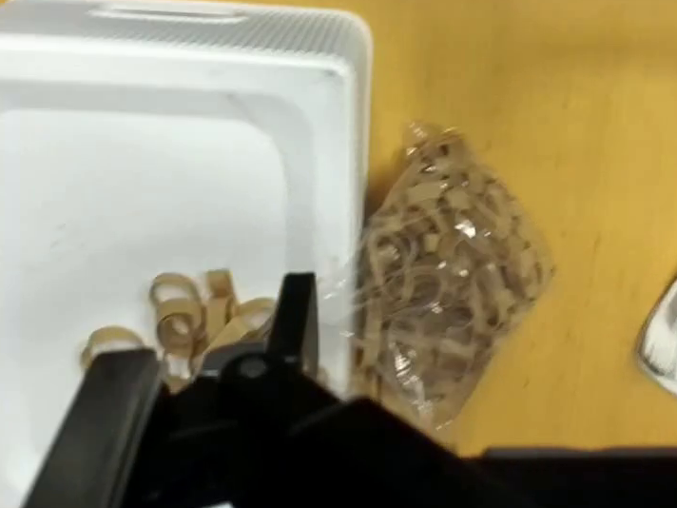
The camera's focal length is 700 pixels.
Tell me how far it is between the spot at (x=268, y=18) and the spot at (x=493, y=321). (Unit: millimetres) Answer in JSON.

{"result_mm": 261}

How far from the camera would you say the spot at (x=493, y=312) is? (Unit: millimetres) Answer in JSON.

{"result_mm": 484}

Please tell me the depth of the spot at (x=268, y=18) as seen from the camera. (Unit: millimetres) Answer in JSON.

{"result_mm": 478}

Report the depth value at the spot at (x=493, y=321). (Unit: millimetres) Answer in JSON.

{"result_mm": 484}

